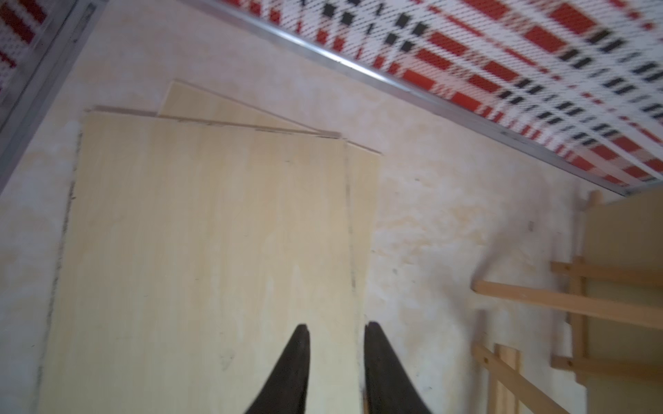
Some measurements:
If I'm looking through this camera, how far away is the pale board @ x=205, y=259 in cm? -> 26.5 centimetres
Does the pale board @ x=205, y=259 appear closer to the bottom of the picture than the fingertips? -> No
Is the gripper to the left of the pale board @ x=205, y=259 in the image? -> No
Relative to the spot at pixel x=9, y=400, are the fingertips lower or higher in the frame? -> Higher
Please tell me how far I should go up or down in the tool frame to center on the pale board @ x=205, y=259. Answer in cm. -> Down: 8.4 centimetres
